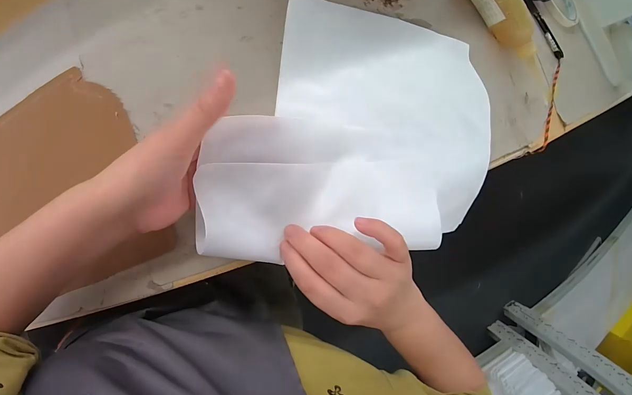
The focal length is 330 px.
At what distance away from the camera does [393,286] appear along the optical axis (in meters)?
0.248

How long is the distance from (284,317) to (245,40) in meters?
0.316

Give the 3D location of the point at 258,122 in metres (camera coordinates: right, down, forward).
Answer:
(-0.045, -0.060, 0.252)

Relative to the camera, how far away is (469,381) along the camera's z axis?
31.8cm

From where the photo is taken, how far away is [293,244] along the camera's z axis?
0.259 meters

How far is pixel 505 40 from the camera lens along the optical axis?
31.0 centimetres

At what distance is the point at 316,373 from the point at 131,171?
21.1 centimetres

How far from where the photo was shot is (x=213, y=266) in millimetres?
283

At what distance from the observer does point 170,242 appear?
27.2 centimetres

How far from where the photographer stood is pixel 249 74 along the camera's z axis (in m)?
0.277

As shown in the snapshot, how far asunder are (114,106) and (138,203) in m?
0.131

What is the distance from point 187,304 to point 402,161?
0.263 meters

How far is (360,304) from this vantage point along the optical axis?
0.241 meters

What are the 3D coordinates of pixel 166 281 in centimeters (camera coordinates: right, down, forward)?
(-13.8, 8.0, 27.5)

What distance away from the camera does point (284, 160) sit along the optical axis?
0.879ft

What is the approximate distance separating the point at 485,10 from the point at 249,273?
0.476 metres

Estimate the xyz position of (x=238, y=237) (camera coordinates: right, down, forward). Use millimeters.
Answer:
(-61, 31, 251)

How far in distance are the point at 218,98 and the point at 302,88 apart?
0.366 feet
